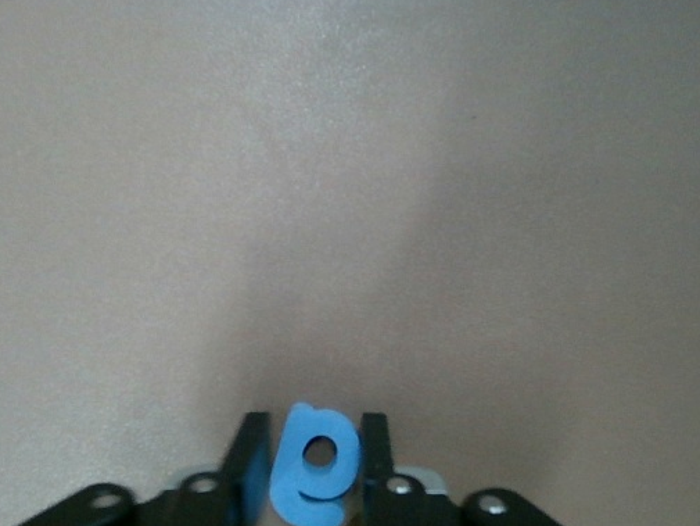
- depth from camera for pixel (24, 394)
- 6.2 inches
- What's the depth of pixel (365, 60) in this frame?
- 6.3 inches
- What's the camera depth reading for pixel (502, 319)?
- 6.4 inches
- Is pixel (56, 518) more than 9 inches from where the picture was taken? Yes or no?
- no
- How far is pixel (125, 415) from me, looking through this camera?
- 6.2 inches
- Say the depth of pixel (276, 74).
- 6.3 inches
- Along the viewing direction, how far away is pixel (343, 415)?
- 6.1 inches
